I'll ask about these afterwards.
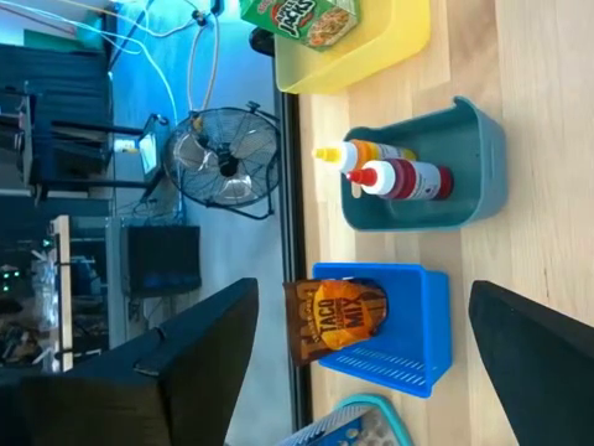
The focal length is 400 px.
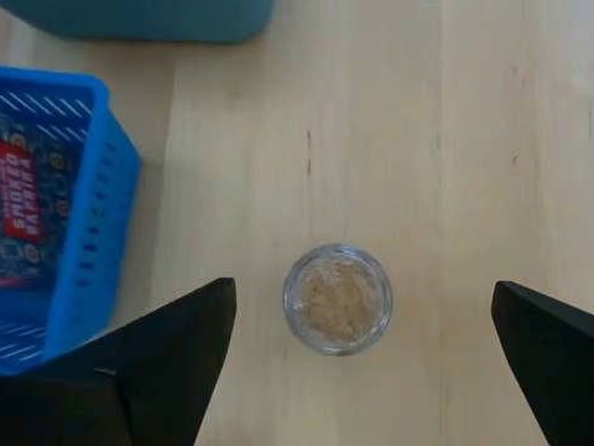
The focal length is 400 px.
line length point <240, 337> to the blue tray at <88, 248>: 0.08 m
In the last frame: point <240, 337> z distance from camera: 0.19 m
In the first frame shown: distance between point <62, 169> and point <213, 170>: 2.27 m
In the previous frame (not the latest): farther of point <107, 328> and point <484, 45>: Point <107, 328>
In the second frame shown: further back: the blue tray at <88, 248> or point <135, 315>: Point <135, 315>
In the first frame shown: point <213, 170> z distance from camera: 1.86 m
